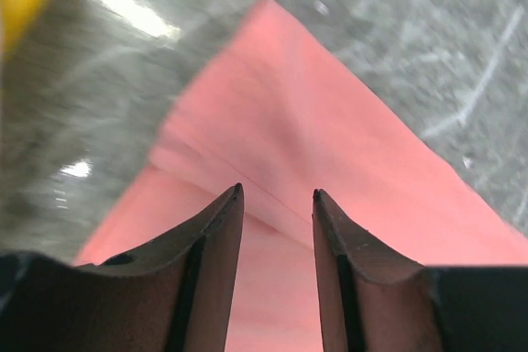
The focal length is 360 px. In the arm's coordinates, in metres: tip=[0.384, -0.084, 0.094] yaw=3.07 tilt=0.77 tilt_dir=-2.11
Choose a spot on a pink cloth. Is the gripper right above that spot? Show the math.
Pink cloth: pixel (276, 118)
Going straight down, the gripper lands at: (231, 156)
Gap right in the image ≈ 0.028 m
Gap up in the image ≈ 0.022 m
Image right, in the arm's axes = (cos(yaw), sin(yaw)) = (cos(3.07), sin(3.07)) = (-0.997, 0.072)
Image up, in the arm's axes = (-sin(yaw), cos(yaw)) = (-0.072, -0.997)
Move = gap right * image right + gap up * image up = 0.028 * (-0.997, 0.072) + 0.022 * (-0.072, -0.997) = (-0.029, -0.020) m
Target = tip + move = (0.384, -0.084) + (-0.029, -0.020) = (0.355, -0.104) m
Length of the move = sqrt((-0.029)^2 + (-0.020)^2) = 0.035 m
Lined up (within 0.02 m)? 0.035 >= 0.02, so no
